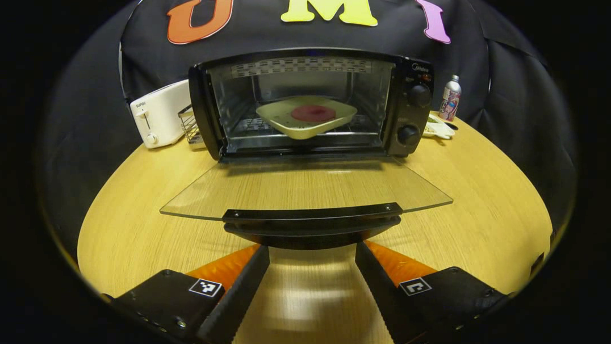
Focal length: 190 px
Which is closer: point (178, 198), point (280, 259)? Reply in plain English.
Comparing point (178, 198) and point (280, 259), the smaller distance from the camera belongs to point (280, 259).
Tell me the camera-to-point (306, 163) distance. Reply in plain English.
In this image, the depth of point (306, 163) is roughly 27.5 cm.
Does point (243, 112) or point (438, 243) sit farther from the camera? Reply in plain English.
Between point (438, 243) and point (243, 112), the one that lies farther from the camera is point (243, 112).
